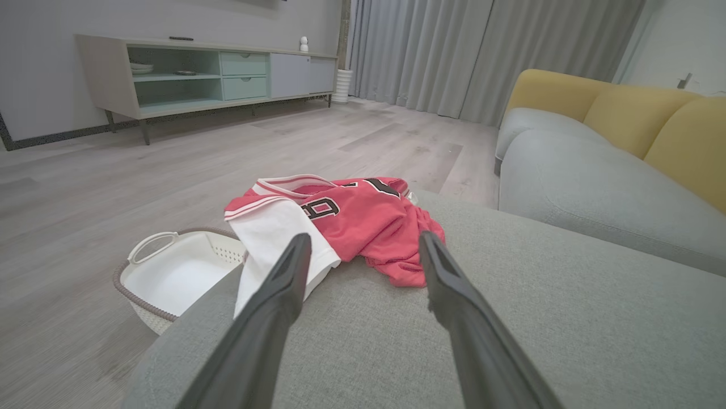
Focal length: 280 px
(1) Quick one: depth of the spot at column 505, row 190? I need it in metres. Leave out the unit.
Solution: 1.111
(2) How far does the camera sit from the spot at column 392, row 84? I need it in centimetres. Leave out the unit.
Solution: 378.1
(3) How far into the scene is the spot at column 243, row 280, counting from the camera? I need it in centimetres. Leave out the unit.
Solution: 25.6
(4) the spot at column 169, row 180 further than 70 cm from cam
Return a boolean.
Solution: true
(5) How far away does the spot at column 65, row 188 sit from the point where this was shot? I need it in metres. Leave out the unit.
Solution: 1.030
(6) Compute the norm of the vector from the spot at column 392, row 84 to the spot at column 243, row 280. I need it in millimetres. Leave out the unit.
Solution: 4026
